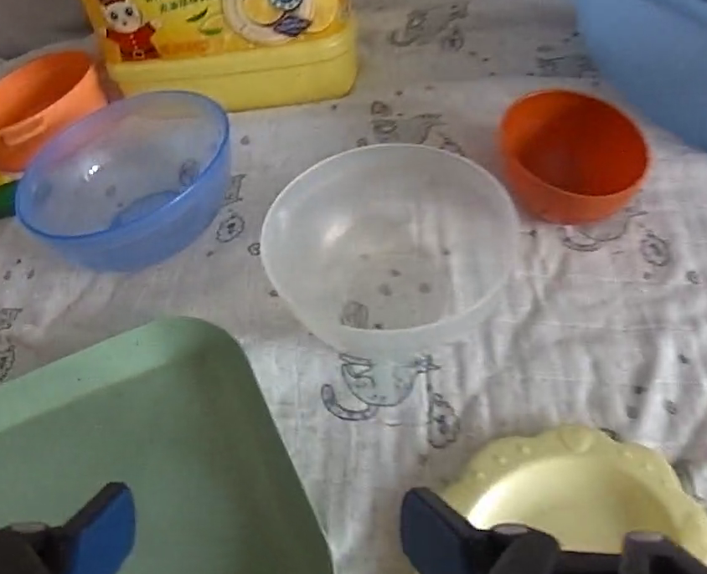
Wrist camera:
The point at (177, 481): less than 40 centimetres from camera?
yes
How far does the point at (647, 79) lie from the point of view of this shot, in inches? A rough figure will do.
approx. 11 inches
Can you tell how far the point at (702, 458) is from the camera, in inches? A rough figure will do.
approx. 7 inches
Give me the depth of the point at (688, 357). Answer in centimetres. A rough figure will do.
approx. 21 centimetres
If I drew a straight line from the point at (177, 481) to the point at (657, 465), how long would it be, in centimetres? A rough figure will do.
approx. 17 centimetres
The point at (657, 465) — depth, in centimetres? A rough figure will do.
approx. 18 centimetres
